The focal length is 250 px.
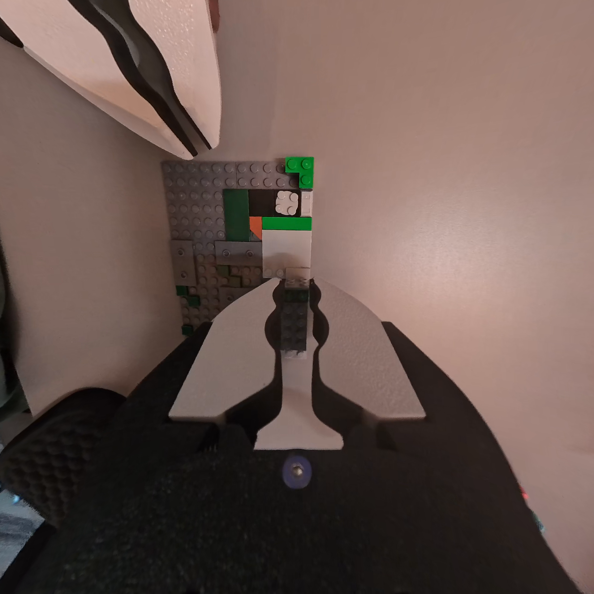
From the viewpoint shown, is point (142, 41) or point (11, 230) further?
point (11, 230)

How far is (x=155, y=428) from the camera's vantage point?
6.1 centimetres

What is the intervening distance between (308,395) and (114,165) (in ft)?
0.71

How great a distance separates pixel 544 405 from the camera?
19.0cm

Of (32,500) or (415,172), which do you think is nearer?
(415,172)

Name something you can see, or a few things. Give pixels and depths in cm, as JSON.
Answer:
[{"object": "small orange wedge", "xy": [256, 225], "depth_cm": 16.3}, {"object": "bright green L-shaped corner brick", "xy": [300, 170], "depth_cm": 14.2}, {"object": "bright green strip", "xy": [286, 223], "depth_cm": 16.1}, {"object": "smooth light grey square tile", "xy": [286, 250], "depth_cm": 16.6}, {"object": "dark green tile", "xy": [236, 213], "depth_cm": 16.3}]

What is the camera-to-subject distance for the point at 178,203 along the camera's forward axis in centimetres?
16.7

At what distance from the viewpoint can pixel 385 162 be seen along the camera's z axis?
0.493 ft

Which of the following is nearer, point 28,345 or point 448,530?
point 448,530

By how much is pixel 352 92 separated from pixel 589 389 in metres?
0.26

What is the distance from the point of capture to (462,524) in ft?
0.14

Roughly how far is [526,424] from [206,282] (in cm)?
27.1

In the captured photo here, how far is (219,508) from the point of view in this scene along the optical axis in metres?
0.04

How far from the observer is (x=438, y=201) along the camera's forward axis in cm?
15.4

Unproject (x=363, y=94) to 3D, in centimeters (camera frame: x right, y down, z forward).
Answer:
(3.7, -11.4, 14.1)

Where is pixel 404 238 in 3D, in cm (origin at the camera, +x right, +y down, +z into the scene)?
(7.0, -3.8, 16.3)

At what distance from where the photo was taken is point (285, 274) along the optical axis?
171 mm

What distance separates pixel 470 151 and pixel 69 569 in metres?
0.21
